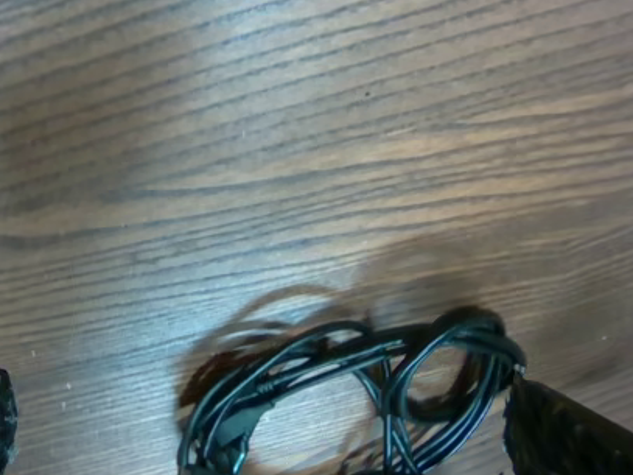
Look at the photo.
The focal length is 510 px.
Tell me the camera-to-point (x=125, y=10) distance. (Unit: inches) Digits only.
6.8
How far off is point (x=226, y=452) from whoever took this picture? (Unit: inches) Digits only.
9.8
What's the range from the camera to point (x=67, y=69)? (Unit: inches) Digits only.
6.9
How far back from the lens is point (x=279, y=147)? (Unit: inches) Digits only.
8.2
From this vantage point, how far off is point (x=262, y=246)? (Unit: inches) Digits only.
8.8
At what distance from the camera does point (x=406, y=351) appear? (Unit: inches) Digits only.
10.1
